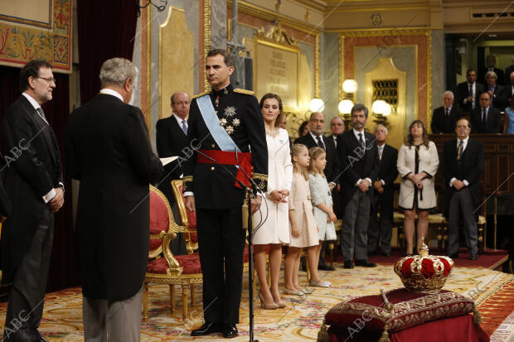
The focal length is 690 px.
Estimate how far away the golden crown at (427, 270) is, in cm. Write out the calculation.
Edges: (397, 260), (443, 287)
True size ≈ 30.1 cm
Apparent size = √((443 − 397)² + (287 − 260)²) = 53 px
Distance = focal length × true size ÷ apparent size = 690 × 30.1 ÷ 53 = 391.9 cm
